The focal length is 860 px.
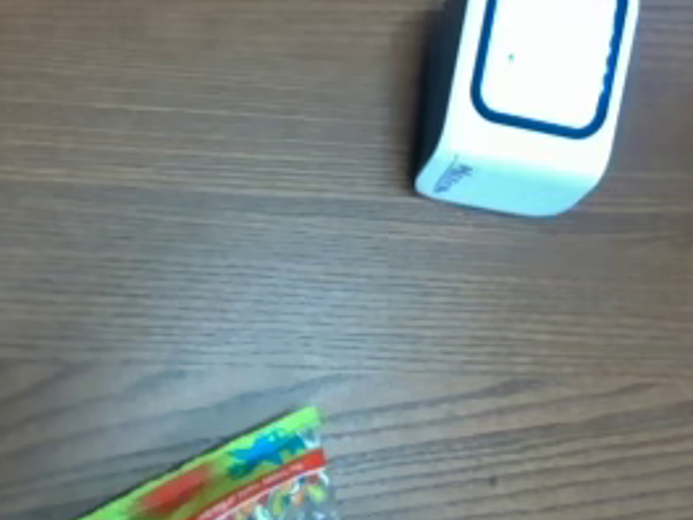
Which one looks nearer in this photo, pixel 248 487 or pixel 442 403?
pixel 248 487

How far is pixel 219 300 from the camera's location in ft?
1.403

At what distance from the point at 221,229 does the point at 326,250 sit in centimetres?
5.6

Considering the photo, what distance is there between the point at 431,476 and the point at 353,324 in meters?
0.086

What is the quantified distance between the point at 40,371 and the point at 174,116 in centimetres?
14.6

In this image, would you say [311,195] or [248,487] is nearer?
[248,487]

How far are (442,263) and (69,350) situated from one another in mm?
197

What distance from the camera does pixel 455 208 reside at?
0.472 meters

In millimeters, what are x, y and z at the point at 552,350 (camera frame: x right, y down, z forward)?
(111, 49, 468)

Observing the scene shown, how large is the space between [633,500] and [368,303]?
17.6 centimetres

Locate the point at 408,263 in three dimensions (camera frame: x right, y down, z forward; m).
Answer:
(0.032, 0.002, 0.458)

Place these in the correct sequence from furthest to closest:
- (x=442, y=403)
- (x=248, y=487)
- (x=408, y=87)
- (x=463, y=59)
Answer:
(x=408, y=87) → (x=442, y=403) → (x=463, y=59) → (x=248, y=487)

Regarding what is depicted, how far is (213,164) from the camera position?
44.3cm

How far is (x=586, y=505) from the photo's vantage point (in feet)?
1.484

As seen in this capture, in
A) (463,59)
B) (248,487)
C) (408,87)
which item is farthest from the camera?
(408,87)

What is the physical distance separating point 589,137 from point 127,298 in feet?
0.792

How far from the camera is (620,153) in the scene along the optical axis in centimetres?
50.7

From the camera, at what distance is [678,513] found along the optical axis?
1.525 feet

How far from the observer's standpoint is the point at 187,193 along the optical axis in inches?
17.15

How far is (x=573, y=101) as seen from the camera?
425 mm

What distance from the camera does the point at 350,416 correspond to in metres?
0.432

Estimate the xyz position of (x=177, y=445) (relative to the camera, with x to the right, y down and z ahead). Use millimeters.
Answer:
(-82, 89, 407)

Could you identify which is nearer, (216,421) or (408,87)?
(216,421)
